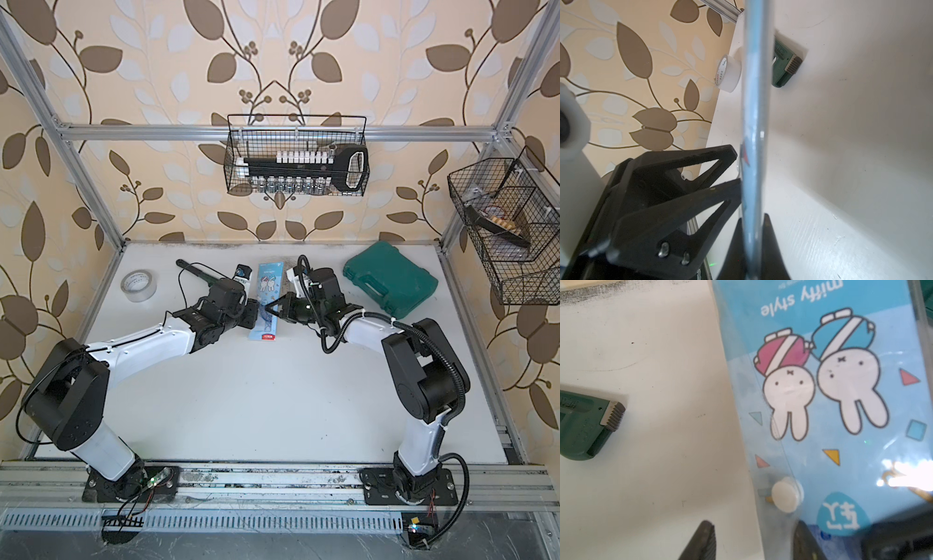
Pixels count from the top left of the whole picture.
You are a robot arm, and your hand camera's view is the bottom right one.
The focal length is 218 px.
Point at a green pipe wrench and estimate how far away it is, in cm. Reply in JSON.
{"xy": [576, 422], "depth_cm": 21.5}
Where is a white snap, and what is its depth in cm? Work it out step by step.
Position in the image: (784, 495)
Endpoints: (776, 506), (798, 482)
Size in pixels = √((798 − 776)² + (506 − 482)²) = 33 px
Real size ≈ 1.5 cm
Distance = focal length × real size ÷ size in pixels = 218 × 1.5 ÷ 33 = 9.9 cm
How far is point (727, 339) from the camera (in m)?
0.113
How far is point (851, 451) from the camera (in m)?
0.093
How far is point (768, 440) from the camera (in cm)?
10.6
